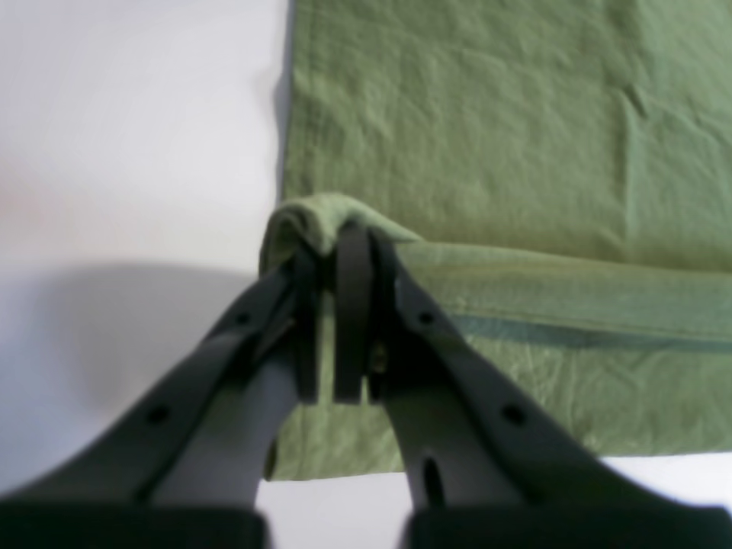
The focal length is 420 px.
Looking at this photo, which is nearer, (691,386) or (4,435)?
(4,435)

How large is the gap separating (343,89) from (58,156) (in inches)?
4.83

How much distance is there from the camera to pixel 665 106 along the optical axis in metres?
0.254

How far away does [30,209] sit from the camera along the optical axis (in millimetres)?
150

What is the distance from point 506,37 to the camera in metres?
0.228

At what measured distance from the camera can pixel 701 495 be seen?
8.38 inches

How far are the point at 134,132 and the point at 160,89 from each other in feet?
0.078

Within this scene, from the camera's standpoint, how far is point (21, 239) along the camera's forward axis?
5.79 inches

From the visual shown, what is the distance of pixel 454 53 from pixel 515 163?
0.064m

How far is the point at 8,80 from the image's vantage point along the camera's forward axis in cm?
15.9

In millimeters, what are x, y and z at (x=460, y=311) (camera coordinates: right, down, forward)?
(40, 16, 181)

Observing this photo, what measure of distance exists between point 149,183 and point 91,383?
0.081 m

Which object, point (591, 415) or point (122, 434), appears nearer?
point (122, 434)

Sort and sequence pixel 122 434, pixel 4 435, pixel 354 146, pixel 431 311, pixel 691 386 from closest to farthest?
pixel 122 434 → pixel 431 311 → pixel 4 435 → pixel 354 146 → pixel 691 386

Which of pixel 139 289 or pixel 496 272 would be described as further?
pixel 496 272

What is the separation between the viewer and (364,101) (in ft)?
0.623

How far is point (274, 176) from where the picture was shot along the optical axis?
7.15 inches

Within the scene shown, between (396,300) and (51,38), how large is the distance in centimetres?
19.4

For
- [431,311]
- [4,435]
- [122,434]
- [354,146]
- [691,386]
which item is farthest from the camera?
[691,386]

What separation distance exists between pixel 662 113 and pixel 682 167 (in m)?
0.034

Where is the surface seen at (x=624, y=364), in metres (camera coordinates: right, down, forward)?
(0.125, 0.044, 0.208)

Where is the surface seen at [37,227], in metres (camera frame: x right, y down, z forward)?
(-0.125, -0.018, 0.150)

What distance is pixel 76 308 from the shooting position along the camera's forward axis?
147 millimetres
